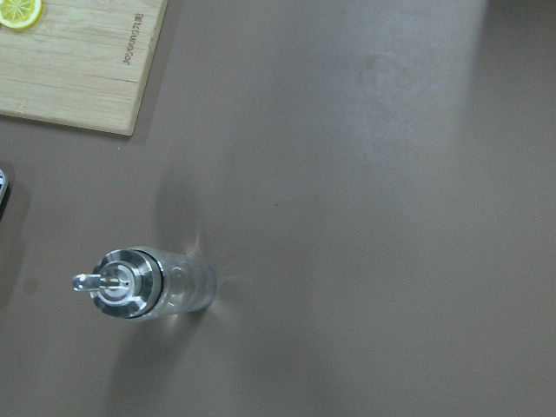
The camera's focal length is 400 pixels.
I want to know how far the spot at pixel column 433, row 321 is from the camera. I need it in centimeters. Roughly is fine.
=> 43 centimeters
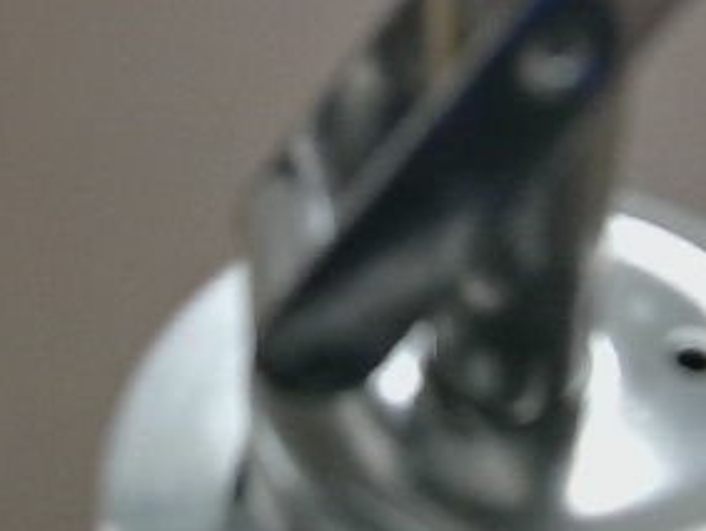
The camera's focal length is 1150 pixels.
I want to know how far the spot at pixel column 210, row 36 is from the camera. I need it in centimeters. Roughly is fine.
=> 41 centimeters
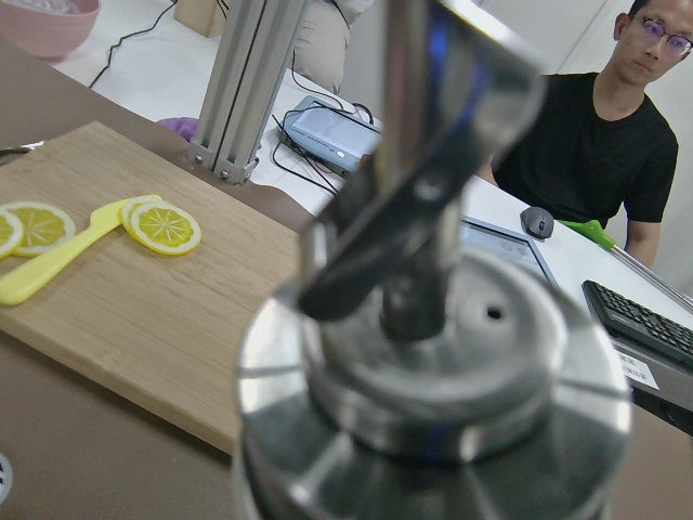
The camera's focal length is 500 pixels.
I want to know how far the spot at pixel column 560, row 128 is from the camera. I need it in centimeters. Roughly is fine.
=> 137 centimeters
